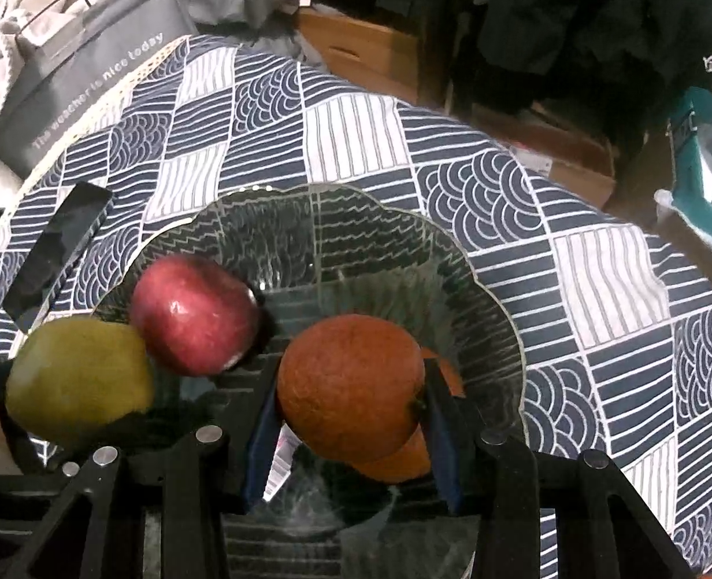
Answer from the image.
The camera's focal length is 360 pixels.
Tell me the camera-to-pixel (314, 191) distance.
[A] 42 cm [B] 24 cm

B

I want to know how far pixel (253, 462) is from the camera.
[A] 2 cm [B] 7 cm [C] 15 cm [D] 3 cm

B

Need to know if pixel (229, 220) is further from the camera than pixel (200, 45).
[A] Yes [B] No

B

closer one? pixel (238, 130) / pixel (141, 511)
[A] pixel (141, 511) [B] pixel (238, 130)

A

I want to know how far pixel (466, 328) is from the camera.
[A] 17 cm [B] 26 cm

A

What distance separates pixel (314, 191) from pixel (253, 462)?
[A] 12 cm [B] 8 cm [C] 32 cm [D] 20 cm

D

